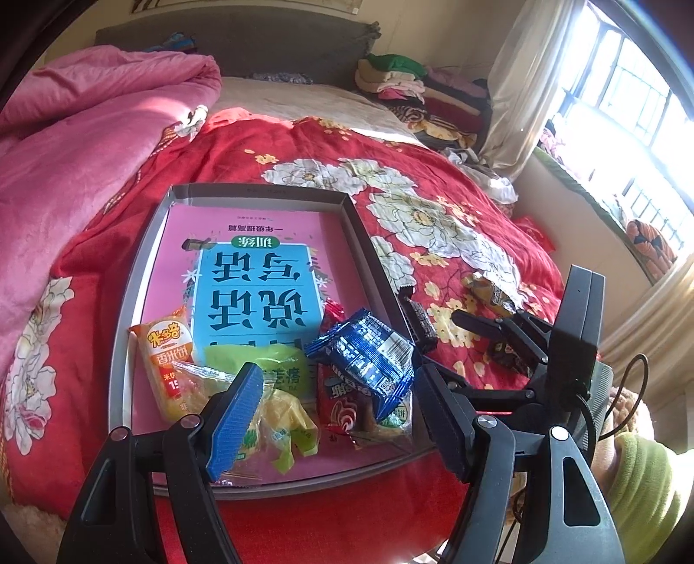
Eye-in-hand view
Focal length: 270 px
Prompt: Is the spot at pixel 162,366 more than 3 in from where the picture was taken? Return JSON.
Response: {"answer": true}

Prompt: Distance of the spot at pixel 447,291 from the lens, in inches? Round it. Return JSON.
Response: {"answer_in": 12}

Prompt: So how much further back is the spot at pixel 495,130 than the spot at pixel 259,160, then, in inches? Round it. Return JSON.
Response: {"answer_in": 38}

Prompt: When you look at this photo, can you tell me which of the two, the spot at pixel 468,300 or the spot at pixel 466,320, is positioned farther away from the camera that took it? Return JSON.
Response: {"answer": "spot at pixel 468,300"}

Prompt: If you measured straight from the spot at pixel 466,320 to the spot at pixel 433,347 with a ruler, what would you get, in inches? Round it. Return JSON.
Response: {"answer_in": 2}

